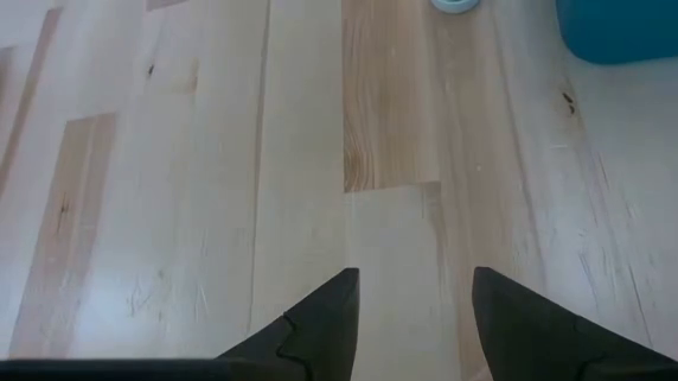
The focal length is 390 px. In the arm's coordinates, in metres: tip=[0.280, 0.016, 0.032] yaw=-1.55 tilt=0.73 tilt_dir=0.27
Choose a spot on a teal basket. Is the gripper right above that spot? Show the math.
Teal basket: pixel (618, 31)
Going straight down, the gripper lands at: (434, 304)
Gap right in the picture ≈ 0.077 m
Gap up in the picture ≈ 0.098 m
Picture right, in the arm's axes = (cos(yaw), sin(yaw)) = (cos(-1.55), sin(-1.55)) = (0.021, -1.000)
Picture up, in the arm's axes = (-sin(yaw), cos(yaw)) = (1.000, 0.021)
Move = gap right · picture right + gap up · picture up = 0.077 · (0.021, -1.000) + 0.098 · (1.000, 0.021) = (0.100, -0.075) m
New position = tip + move = (0.280, 0.016) + (0.100, -0.075) = (0.380, -0.059) m
Length of the move = √(0.100² + (-0.075)²) = 0.125 m
Lined up (within 0.02 m)? 0.125 ≥ 0.02, so no
